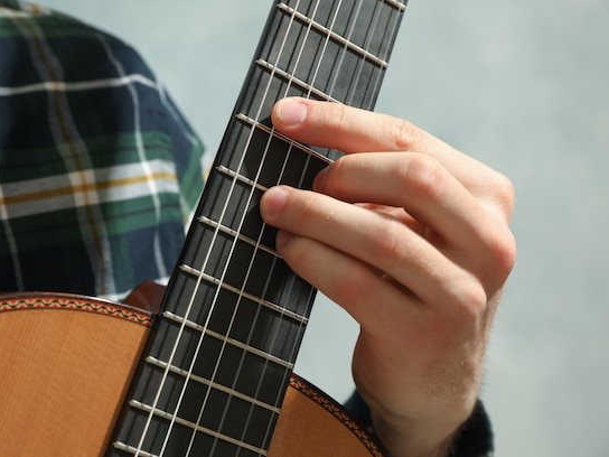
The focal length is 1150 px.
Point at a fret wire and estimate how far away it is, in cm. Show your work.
Pixel: (216, 384)
Edge pixels: (147, 362), (280, 409)
Size in pixels = sqrt((280 - 147)^2 + (409 - 362)^2) = 141 px
True size: about 5.8 cm
Distance from the camera = focal length * true size / size in pixels = 1150 * 5.8 / 141 = 47.3 cm
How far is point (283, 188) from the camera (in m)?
0.495
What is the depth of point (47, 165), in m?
0.666
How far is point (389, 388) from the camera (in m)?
0.555
